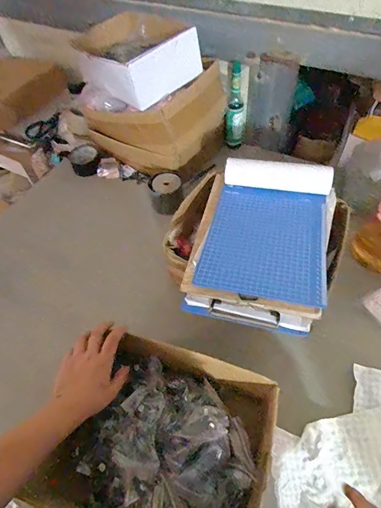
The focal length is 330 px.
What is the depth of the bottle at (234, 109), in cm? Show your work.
Opposite edges: (234, 60), (234, 148)
True size ≈ 24.9 cm
Size in pixels = 148 - 60 = 88 px
Distance = focal length × true size / size in pixels = 330 × 24.9 / 88 = 93.4 cm
